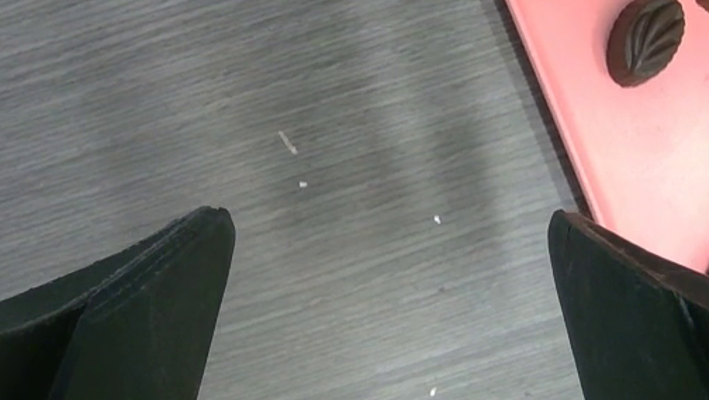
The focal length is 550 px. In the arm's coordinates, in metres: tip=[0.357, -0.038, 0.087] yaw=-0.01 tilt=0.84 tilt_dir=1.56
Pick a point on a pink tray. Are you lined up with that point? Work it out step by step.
Pink tray: pixel (677, 155)
Where the gripper would land if lowered vertically: (390, 194)
Offset right in the image ~ 0.116 m
Offset up in the image ~ 0.016 m
Image right, in the arm's axes = (cos(yaw), sin(yaw)) = (cos(-0.01), sin(-0.01)) = (1.000, -0.010)
Image up, in the arm's axes = (-sin(yaw), cos(yaw)) = (0.010, 1.000)
Move = offset right * image right + offset up * image up = 0.116 * (1.000, -0.010) + 0.016 * (0.010, 1.000) = (0.116, 0.015) m
Target = tip + move = (0.357, -0.038) + (0.116, 0.015) = (0.473, -0.023) m
Length of the move = sqrt(0.116**2 + 0.015**2) = 0.117 m
Lined up (within 0.02 m)? 0.117 >= 0.02, so no
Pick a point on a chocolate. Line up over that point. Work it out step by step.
Chocolate: pixel (649, 28)
Where the gripper would land if lowered vertically: (390, 194)
Offset right in the image ~ 0.095 m
Offset up in the image ~ 0.064 m
Image right, in the arm's axes = (cos(yaw), sin(yaw)) = (cos(-0.01), sin(-0.01)) = (1.000, -0.010)
Image up, in the arm's axes = (-sin(yaw), cos(yaw)) = (0.010, 1.000)
Move = offset right * image right + offset up * image up = 0.095 * (1.000, -0.010) + 0.064 * (0.010, 1.000) = (0.096, 0.063) m
Target = tip + move = (0.357, -0.038) + (0.096, 0.063) = (0.453, 0.025) m
Length of the move = sqrt(0.096**2 + 0.063**2) = 0.115 m
Already lined up (within 0.02 m)? 0.115 >= 0.02, so no
